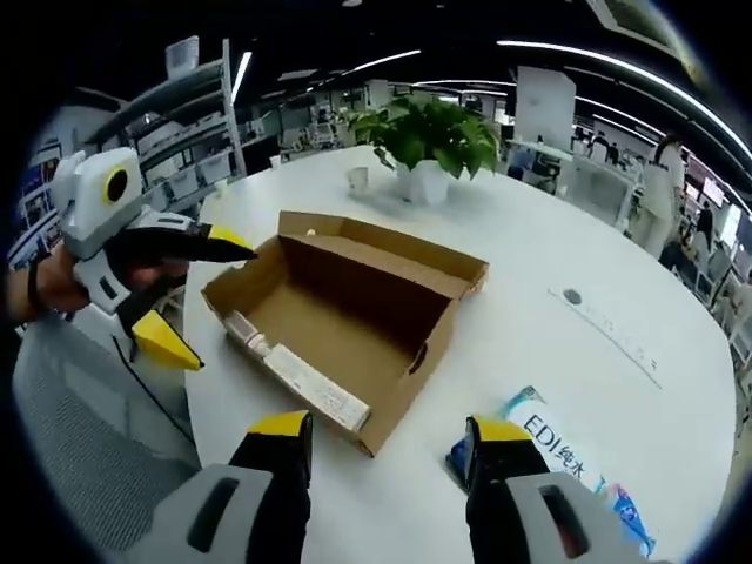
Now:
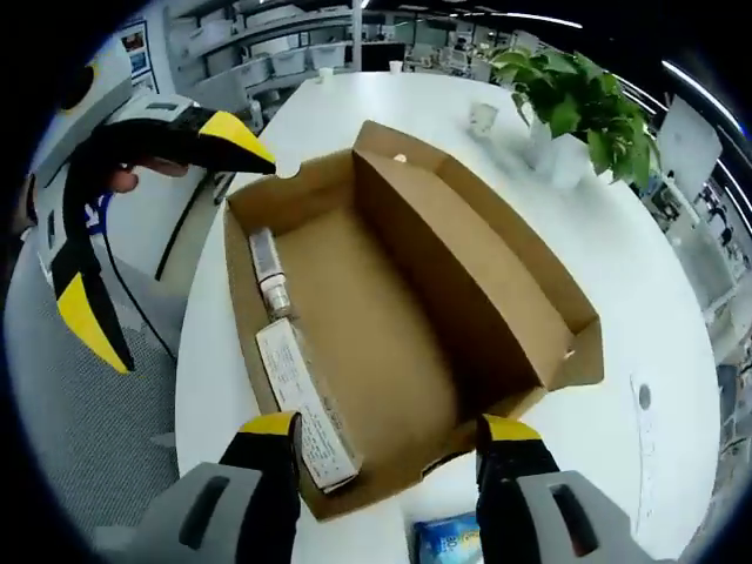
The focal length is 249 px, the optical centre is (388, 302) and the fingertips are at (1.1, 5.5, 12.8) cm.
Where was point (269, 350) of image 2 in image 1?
[276, 363]
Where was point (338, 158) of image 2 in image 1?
[270, 244]
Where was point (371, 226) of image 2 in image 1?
[309, 286]
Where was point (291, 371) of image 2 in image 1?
[298, 368]
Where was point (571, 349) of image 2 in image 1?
[472, 287]
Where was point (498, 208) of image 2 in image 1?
[396, 238]
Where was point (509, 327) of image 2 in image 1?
[423, 285]
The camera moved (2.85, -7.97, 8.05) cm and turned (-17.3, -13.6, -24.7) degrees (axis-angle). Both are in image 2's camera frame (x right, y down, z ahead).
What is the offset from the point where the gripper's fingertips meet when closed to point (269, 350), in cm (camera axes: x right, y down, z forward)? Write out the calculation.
In image 1: (276, 363)
Lens distortion: small
Corrected for the turn = (276, 363) rotated by (17.3, 13.6, 24.7) degrees = (342, 251)
Disparity in y = 251 - 350 = -99 px
Pixels from centre = 251 - 302 = -51 px
Depth = (focal length * move down - pixels from centre * move ahead) / disparity = (249 * (-7.97) - (-51) * 8.05) / (-99) = (-1984.53 - (-410.55)) / (-99) = -1573.98 / (-99) = 15.9 cm
Right of the camera ≈ -8.4 cm
Down from the camera ≈ 3.4 cm
From the fingertips = (right, down, depth) - fingertips = (-8.4, 3.4, 15.9) - (1.1, 5.5, 12.8) = (-9.5, -2.1, 3.1) cm
Would closing now pinch that exact spot? no
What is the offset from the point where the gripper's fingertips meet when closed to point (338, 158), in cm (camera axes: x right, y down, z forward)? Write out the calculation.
In image 1: (270, 244)
Lens distortion: too large to triangulate
Depth ≈ 24.1 cm
Right of the camera ≈ -5.6 cm
Down from the camera ≈ -16.2 cm
From the fingertips = (right, down, depth) - fingertips = (-5.6, -16.2, 24.1) - (1.1, 5.5, 12.8) = (-6.7, -21.7, 11.3) cm
Would closing now pinch that exact spot? no
